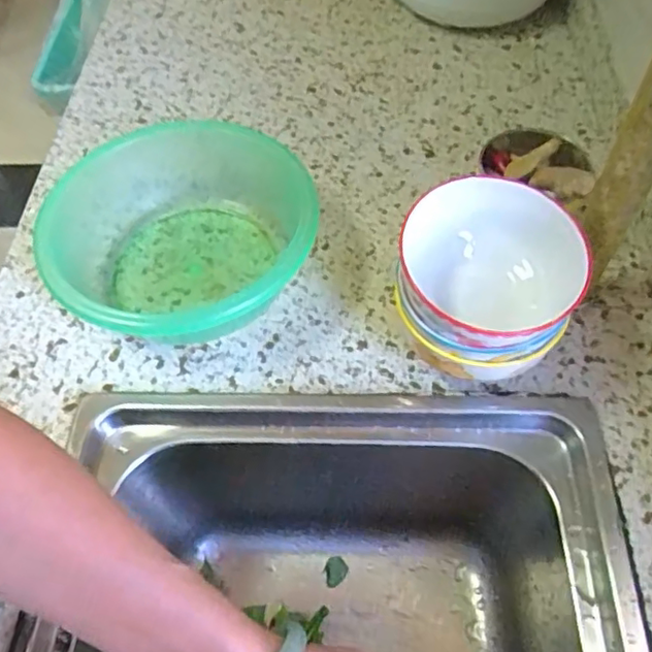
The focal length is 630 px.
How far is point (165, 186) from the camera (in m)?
0.51
